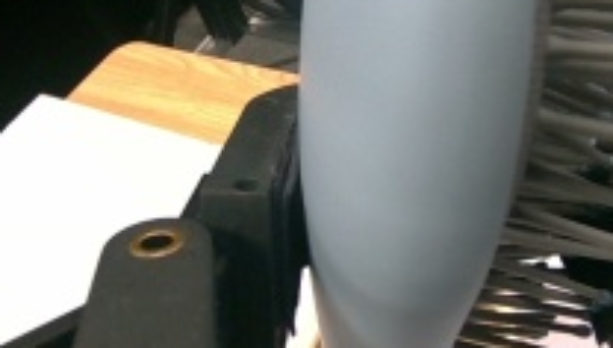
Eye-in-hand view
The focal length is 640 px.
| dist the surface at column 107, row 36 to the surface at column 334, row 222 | 1.56 meters |
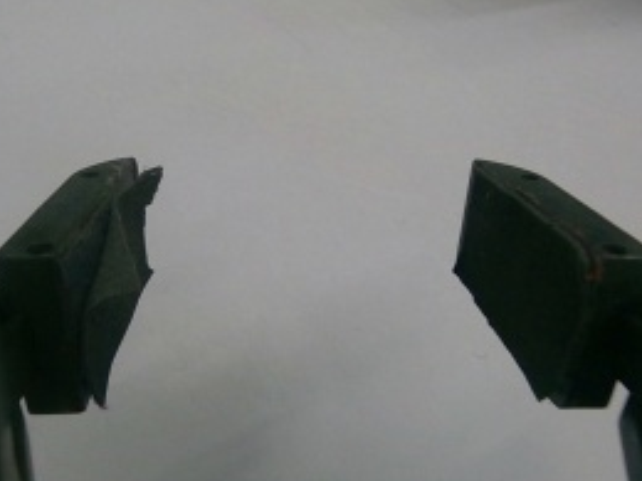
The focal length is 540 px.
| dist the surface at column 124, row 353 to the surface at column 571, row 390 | 0.10 meters |
